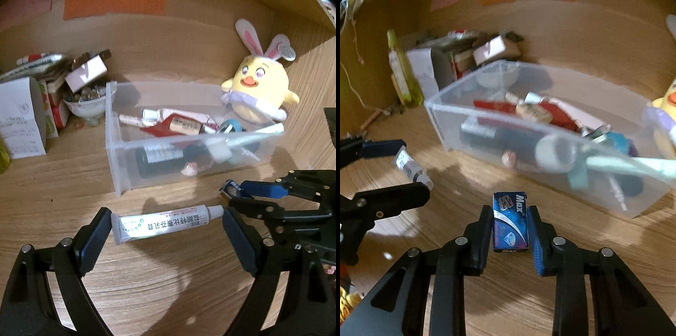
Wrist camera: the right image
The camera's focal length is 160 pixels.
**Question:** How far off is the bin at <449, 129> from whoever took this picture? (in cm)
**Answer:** 17.2 cm

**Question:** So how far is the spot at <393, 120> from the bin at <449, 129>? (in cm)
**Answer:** 26.6 cm

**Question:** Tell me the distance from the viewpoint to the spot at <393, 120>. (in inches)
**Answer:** 12.1 in

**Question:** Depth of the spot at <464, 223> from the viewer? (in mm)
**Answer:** 145 mm

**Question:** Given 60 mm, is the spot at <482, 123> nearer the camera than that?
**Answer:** no

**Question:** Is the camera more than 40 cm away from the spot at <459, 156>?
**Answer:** no

